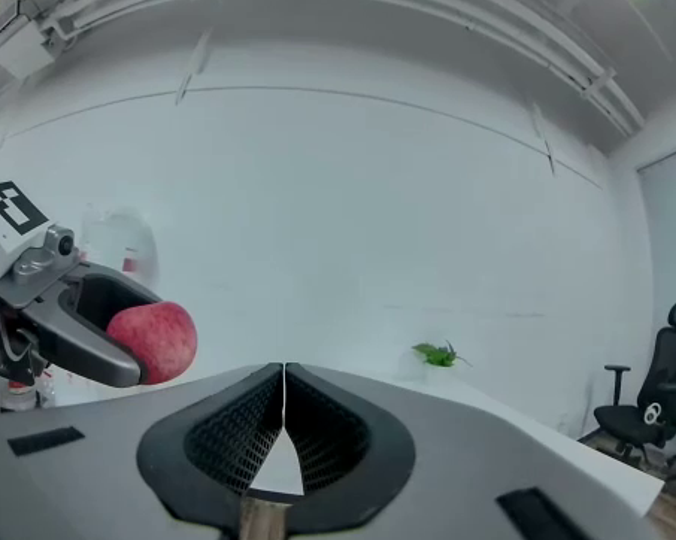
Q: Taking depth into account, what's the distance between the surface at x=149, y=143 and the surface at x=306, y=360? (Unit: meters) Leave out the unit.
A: 1.392
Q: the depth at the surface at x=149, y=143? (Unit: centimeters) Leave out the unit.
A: 84.8
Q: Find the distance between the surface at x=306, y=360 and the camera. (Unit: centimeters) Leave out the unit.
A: 93.4
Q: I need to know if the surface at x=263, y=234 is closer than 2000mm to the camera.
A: Yep
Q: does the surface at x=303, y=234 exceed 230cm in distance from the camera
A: Nope
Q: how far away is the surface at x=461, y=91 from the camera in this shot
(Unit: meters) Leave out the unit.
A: 1.196
